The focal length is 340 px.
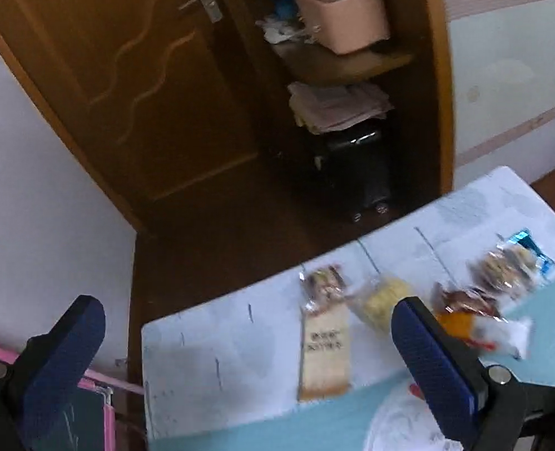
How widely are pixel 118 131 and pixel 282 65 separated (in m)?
0.722

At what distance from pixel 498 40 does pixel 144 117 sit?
50.44 inches

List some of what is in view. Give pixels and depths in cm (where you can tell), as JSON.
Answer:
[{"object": "clear biscuit packet", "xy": [511, 264]}, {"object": "yellow packet", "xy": [380, 303], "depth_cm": 38.8}, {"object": "long tan packet", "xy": [324, 342], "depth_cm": 40.2}, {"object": "white packet", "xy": [508, 335], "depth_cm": 31.4}]

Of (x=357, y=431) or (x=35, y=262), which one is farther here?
(x=35, y=262)

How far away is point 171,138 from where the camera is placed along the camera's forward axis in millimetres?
1357

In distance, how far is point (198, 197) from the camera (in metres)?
1.592

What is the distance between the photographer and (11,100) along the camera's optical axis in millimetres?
912

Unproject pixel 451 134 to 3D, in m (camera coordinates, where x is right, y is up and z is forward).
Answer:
(0.483, 0.238, 0.827)

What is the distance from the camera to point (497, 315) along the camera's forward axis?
34.0 cm

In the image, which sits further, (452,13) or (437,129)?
(437,129)

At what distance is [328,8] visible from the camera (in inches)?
27.32

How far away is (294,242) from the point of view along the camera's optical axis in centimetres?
138.9

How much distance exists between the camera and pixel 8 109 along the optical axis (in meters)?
0.888

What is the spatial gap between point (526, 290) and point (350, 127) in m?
0.840

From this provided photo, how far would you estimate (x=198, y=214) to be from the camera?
5.431ft

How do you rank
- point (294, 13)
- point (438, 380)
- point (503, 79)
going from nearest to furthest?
1. point (438, 380)
2. point (503, 79)
3. point (294, 13)

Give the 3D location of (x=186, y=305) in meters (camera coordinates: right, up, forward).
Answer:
(-0.365, -0.328, 1.335)

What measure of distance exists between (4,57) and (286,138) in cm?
123.8
